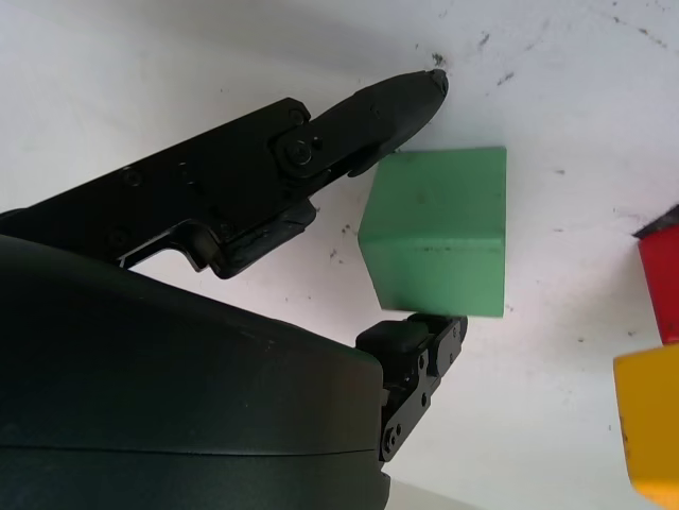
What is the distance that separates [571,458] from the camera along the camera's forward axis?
394 millimetres

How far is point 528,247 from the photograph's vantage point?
188 mm

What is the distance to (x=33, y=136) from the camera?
21.4cm

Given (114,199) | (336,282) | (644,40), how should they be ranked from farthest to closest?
(336,282)
(644,40)
(114,199)

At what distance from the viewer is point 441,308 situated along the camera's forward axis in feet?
0.465

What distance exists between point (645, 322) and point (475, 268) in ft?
0.481

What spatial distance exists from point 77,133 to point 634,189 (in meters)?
0.248

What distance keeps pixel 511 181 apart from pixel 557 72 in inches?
1.74

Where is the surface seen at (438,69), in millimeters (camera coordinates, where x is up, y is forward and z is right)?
(60, 133, 29)

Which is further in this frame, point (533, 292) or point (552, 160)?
point (533, 292)

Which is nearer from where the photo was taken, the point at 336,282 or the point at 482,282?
the point at 482,282

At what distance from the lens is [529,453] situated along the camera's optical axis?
41.2cm

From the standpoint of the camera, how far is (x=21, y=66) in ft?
0.599

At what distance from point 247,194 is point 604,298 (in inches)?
7.58

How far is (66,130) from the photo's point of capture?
0.204m

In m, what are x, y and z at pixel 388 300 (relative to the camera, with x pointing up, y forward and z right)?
(-0.015, 0.147, 0.014)

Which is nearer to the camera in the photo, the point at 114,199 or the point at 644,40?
the point at 114,199

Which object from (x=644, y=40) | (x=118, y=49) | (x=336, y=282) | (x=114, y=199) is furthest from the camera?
(x=336, y=282)

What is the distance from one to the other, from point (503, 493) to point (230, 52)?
0.614 m

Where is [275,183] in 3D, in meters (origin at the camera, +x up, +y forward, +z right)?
(0.015, 0.088, -0.015)

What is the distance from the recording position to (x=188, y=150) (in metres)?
0.079

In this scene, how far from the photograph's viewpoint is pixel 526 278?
0.206 meters

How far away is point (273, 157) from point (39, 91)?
0.566 feet
